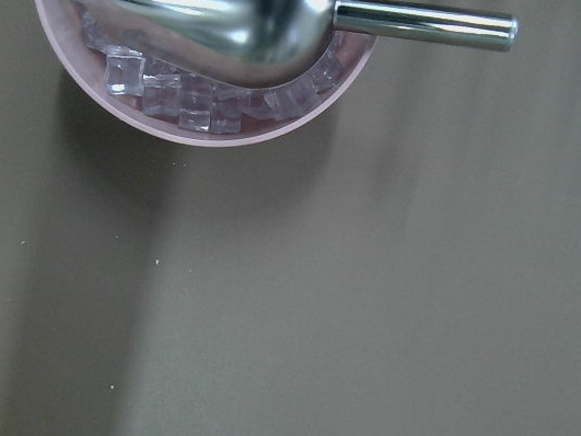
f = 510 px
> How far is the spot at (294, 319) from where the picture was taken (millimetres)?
approximately 388 mm
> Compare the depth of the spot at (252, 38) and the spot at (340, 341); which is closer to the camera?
the spot at (252, 38)
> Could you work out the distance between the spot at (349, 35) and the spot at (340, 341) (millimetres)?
approximately 221 mm
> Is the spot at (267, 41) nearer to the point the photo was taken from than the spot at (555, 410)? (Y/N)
Y
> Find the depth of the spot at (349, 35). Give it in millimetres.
approximately 321 mm
